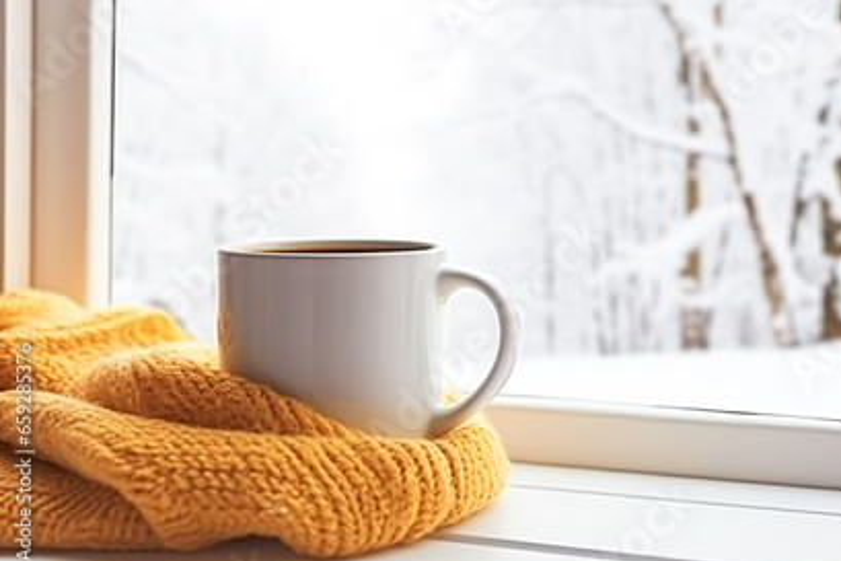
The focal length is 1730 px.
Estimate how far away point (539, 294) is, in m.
0.798
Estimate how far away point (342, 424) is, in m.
0.649
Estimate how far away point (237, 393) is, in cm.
64.4
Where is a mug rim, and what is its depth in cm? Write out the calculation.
Pixel: (330, 243)
Endpoints: (218, 249), (441, 247)
Apparent size = √((441 - 218)² + (249 - 247)²) = 223 px
Actual size ≈ 8.9 cm
Depth = focal length × actual size / apparent size = 1730 × 8.9 / 223 = 69.0 cm
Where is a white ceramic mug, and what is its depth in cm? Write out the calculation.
Pixel: (354, 329)
Endpoints: (218, 292), (510, 370)
Apparent size = √((510 - 218)² + (370 - 292)²) = 302 px
Actual size ≈ 11.4 cm
Depth = focal length × actual size / apparent size = 1730 × 11.4 / 302 = 65.3 cm
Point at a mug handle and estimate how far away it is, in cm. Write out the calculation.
Pixel: (502, 352)
Endpoints: (469, 418), (488, 280)
Apparent size = √((488 - 469)² + (418 - 280)²) = 139 px
Actual size ≈ 5.3 cm
Depth = focal length × actual size / apparent size = 1730 × 5.3 / 139 = 66.0 cm
